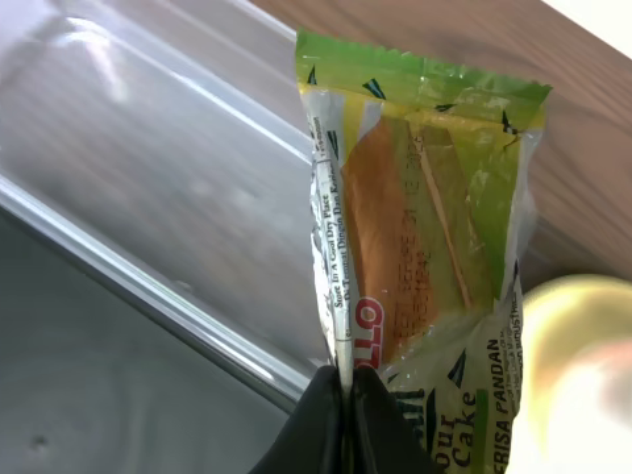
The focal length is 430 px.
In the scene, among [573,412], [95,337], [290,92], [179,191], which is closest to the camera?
[573,412]

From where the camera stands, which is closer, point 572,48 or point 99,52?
point 99,52

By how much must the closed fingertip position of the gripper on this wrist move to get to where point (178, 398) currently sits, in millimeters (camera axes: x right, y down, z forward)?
(-83, 58, 153)

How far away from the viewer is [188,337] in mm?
257

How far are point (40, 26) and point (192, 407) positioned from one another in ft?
0.87

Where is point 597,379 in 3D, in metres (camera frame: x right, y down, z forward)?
(0.150, 0.076, 0.217)

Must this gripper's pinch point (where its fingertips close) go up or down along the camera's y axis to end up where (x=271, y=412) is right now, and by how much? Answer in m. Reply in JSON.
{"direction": "down", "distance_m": 0.068}

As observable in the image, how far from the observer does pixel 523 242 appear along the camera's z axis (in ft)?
0.95

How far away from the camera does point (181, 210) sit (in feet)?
0.91

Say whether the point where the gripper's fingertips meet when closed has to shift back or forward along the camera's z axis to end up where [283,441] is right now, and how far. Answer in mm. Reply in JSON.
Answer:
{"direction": "back", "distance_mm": 33}

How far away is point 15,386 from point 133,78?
0.663 feet

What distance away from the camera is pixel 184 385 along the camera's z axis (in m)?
0.25

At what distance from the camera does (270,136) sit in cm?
29.4

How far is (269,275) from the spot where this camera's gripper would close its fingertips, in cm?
17.8

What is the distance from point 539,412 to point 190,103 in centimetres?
29.7

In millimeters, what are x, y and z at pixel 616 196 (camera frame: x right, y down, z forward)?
(230, -31, 311)

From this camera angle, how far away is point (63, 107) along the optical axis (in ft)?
0.94

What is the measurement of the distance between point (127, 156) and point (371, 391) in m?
0.26

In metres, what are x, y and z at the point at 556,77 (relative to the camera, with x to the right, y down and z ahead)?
(0.196, -0.131, 0.336)

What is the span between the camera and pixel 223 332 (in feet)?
0.85

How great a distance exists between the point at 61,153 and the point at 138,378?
15.0cm

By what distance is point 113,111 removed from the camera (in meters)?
0.29

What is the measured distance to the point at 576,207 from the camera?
306mm

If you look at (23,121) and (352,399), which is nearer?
(352,399)

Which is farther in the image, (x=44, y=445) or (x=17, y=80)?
(x=17, y=80)

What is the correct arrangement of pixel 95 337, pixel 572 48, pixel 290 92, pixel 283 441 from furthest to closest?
pixel 572 48 > pixel 290 92 > pixel 95 337 > pixel 283 441

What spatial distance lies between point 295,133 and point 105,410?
20.3 centimetres
